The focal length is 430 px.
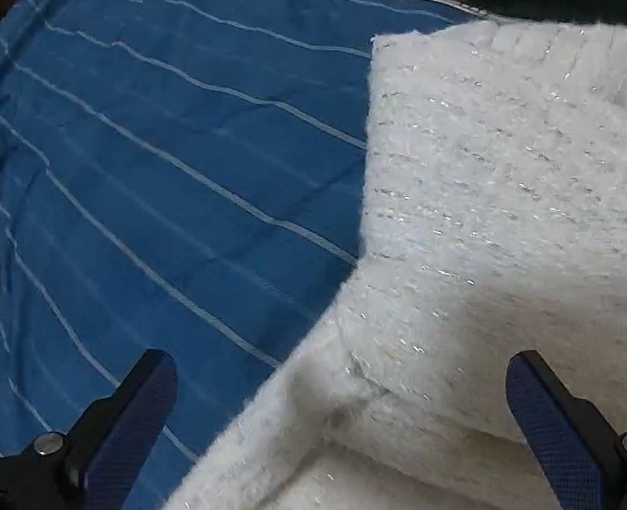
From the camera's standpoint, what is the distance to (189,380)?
0.709ft

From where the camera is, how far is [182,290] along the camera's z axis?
0.774ft

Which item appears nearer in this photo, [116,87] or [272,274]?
[272,274]

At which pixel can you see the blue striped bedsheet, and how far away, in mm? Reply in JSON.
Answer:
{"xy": [140, 175], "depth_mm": 277}

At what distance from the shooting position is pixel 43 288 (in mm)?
266

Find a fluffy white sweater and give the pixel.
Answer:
(581, 245)

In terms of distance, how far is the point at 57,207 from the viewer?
29.0 centimetres

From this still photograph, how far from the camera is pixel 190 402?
212 millimetres

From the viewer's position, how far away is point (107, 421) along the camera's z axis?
0.079m

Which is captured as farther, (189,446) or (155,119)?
(155,119)

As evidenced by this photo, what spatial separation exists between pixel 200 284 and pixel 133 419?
0.151m

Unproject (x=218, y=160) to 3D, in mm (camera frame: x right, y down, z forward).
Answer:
(-60, -58, 264)

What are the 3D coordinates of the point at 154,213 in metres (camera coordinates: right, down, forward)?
(-0.101, -0.025, 0.261)

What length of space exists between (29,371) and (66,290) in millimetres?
65

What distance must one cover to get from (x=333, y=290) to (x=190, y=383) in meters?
0.090

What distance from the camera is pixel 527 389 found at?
0.094m

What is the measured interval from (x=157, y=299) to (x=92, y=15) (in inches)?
14.18

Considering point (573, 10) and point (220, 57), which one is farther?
point (220, 57)

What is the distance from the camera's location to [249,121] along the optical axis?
0.883 feet
